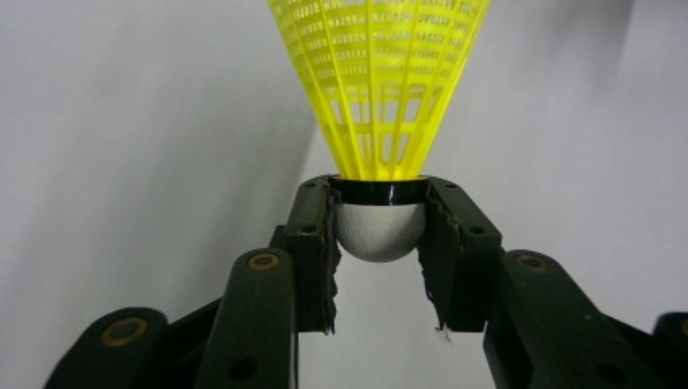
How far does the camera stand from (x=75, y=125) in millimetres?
159

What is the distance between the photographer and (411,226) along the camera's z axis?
9.1cm

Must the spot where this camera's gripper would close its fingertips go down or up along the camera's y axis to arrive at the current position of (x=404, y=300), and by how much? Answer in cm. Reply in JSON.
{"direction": "down", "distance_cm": 4.6}

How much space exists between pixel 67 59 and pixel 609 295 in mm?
304

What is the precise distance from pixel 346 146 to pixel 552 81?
177 mm

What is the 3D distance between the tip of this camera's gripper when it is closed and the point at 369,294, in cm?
7.3

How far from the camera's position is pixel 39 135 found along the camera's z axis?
0.156 m

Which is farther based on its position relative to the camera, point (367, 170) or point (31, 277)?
point (31, 277)

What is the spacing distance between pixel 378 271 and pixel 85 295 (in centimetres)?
13.3

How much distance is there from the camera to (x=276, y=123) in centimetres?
17.5

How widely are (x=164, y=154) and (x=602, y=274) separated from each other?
0.791 ft

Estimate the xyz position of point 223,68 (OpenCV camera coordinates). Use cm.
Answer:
(-6.0, -6.2, 17.3)

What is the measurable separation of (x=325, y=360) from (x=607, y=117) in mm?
211

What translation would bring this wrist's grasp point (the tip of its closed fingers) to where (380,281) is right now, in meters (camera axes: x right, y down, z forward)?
(0.008, 0.036, 0.062)

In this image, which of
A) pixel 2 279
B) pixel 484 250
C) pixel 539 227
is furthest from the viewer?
pixel 539 227

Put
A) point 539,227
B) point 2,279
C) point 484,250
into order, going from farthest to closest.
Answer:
point 539,227 → point 2,279 → point 484,250

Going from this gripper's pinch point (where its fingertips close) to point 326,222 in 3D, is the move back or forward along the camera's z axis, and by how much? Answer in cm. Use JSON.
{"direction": "back", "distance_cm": 2.8}

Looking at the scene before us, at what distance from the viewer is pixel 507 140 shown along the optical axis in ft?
0.640

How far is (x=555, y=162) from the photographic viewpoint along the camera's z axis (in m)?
0.199

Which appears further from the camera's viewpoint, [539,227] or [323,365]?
[539,227]

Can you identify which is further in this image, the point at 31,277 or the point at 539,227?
the point at 539,227

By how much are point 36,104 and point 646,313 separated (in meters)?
0.332

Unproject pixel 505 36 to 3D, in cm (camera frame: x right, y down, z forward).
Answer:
(9.3, -9.1, 20.2)

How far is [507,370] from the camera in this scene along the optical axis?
66 millimetres

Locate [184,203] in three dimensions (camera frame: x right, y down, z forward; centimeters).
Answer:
(-7.5, 0.4, 16.4)

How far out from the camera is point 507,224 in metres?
0.190

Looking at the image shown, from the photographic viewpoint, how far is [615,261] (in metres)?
0.199
